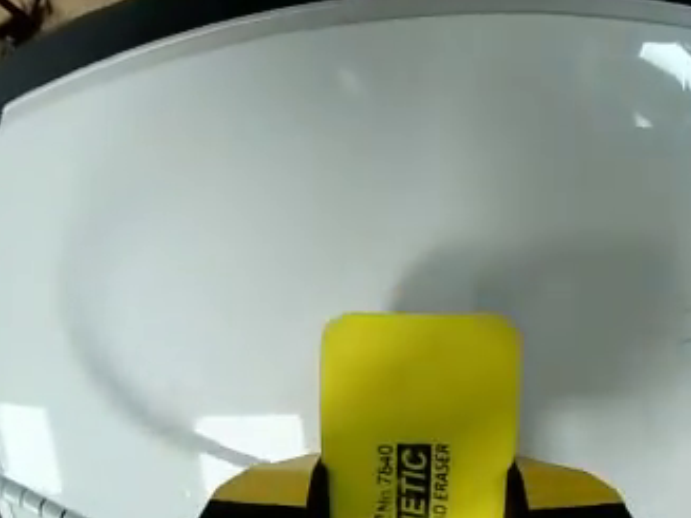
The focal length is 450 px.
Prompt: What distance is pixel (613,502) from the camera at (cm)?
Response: approximately 6.6 cm

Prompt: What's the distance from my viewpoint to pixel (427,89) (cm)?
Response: approximately 16.8 cm

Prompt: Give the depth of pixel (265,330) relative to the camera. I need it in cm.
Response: approximately 16.7 cm

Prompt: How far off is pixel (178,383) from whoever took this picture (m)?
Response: approximately 0.171 m

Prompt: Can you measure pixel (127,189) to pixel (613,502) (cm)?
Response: approximately 21.0 cm

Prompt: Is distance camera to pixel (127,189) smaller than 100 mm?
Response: no

